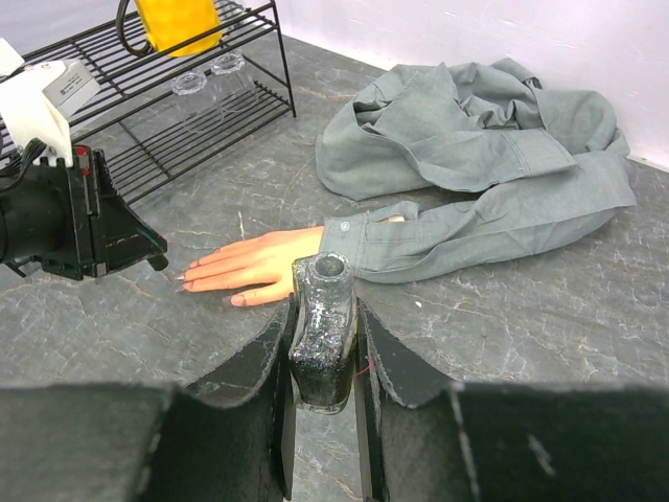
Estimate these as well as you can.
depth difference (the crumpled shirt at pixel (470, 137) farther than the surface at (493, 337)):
11 cm
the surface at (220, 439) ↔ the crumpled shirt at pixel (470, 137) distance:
55 cm
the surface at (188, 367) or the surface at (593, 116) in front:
the surface at (188, 367)
